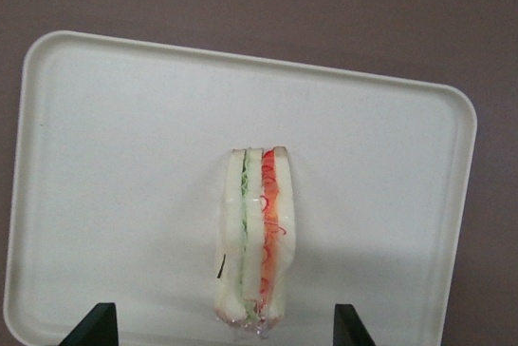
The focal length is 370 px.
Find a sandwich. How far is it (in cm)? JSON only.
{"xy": [255, 238], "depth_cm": 25.3}
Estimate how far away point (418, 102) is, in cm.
31.9
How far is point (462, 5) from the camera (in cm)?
31.6
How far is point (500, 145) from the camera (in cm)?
32.6
